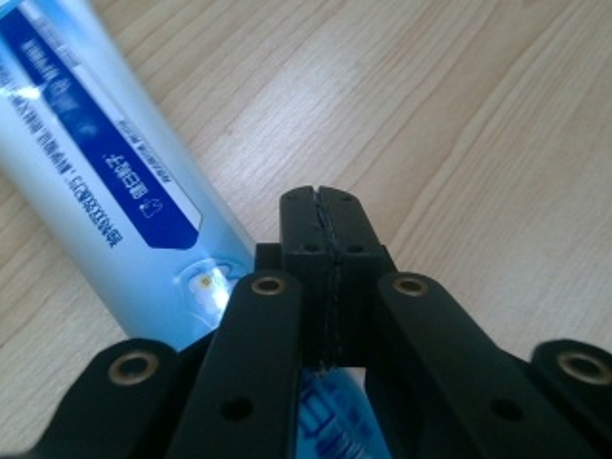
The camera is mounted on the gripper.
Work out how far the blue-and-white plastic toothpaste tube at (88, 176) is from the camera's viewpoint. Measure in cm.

10.5 cm

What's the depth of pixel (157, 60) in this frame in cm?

14.4 cm

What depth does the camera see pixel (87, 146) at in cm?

10.6 cm

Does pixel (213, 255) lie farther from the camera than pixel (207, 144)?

no

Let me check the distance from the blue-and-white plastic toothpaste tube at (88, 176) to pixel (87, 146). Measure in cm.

0.9 cm

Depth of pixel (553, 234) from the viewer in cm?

14.5 cm

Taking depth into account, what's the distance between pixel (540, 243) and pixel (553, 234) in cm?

0.7 cm

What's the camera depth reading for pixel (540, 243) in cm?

14.3 cm

